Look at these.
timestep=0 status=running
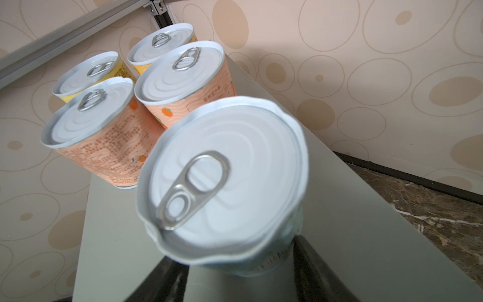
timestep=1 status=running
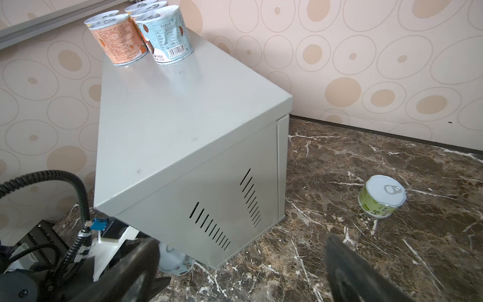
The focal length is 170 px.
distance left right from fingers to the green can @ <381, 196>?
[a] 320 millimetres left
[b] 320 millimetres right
[b] 320 millimetres right
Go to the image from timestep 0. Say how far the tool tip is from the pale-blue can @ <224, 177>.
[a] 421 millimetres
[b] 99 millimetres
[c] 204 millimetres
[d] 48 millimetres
[d] 48 millimetres
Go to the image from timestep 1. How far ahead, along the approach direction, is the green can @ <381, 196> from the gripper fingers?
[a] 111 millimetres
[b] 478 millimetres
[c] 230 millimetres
[c] 230 millimetres
